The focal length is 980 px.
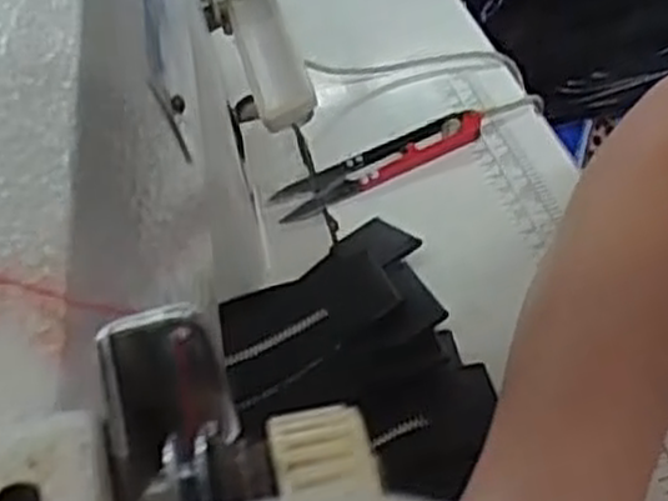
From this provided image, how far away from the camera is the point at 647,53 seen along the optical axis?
830mm

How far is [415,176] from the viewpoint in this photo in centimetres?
44.4

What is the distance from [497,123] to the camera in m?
0.47

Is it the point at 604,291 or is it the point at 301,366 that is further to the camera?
the point at 301,366

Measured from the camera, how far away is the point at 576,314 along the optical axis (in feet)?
1.02

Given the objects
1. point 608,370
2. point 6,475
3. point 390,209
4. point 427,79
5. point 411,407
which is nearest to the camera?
point 6,475

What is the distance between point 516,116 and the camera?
469mm

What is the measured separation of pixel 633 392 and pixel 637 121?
4.60 inches

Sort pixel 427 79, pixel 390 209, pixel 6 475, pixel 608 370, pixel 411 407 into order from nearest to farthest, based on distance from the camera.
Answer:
pixel 6 475, pixel 608 370, pixel 411 407, pixel 390 209, pixel 427 79

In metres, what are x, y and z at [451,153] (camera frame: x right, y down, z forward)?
(0.054, -0.045, 0.452)

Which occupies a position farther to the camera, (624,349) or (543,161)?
(543,161)

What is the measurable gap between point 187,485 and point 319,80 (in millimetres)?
414

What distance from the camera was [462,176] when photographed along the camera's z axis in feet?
1.45

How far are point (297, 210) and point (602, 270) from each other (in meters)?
0.16

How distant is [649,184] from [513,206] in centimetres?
10.1

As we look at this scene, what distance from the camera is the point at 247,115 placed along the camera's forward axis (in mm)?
509

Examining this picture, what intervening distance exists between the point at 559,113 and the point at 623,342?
577 millimetres

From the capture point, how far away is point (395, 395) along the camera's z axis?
13.38 inches

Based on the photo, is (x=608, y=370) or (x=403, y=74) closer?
(x=608, y=370)

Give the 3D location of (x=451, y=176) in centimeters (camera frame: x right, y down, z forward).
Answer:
(5.3, -3.3, 44.2)

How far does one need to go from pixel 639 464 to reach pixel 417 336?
0.299ft

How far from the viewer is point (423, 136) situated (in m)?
0.46

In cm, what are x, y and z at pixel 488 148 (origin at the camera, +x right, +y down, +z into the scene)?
(7.2, -4.8, 45.3)
